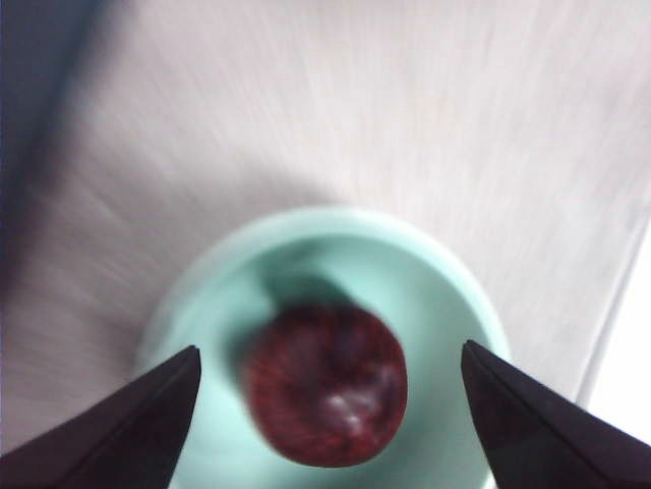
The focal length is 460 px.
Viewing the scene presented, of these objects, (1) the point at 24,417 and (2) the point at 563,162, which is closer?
(1) the point at 24,417

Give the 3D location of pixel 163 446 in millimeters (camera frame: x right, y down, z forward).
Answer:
(-37, 44, 101)

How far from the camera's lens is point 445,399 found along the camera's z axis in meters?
0.185

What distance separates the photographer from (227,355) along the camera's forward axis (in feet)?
0.646

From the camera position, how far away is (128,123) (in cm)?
19.3

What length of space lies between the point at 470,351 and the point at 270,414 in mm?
71

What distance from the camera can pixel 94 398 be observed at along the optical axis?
7.50 inches

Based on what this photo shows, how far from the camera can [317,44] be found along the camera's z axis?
20.6cm

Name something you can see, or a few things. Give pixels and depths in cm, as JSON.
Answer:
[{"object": "bowl", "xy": [448, 295], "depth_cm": 16.7}]

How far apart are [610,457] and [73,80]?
0.691 ft

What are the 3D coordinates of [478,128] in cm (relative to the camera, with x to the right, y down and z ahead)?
(6.9, -5.5, 21.9)

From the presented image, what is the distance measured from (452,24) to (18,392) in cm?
24.5

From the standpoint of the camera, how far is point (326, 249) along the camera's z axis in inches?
7.14

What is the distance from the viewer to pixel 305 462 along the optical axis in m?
0.154

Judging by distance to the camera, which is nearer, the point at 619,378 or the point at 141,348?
the point at 141,348

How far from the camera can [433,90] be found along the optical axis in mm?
215

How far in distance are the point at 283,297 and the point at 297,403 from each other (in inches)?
2.34

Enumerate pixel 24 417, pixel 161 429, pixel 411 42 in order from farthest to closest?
pixel 411 42, pixel 24 417, pixel 161 429
